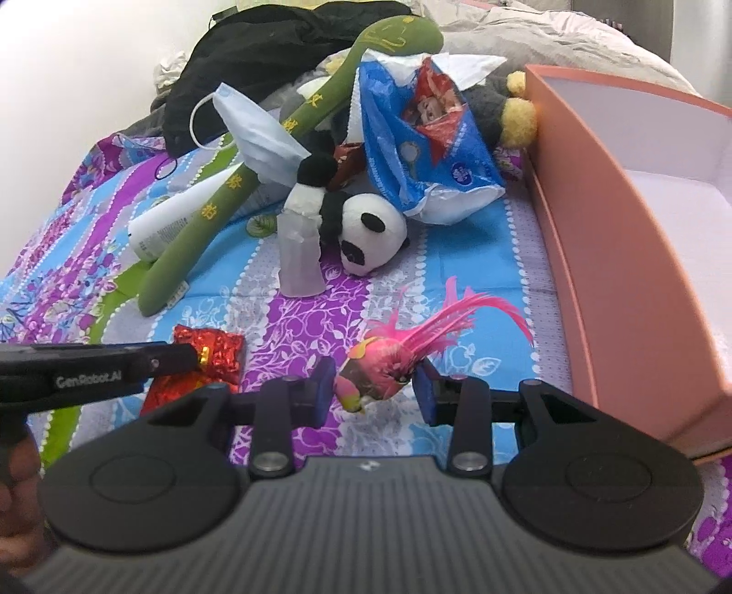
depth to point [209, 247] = 0.328 meters.
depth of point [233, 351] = 0.219 meters.
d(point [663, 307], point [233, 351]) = 0.242 meters.
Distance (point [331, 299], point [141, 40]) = 1.954 meters.
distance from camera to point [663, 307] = 0.086 meters.
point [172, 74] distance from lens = 1.332 meters.
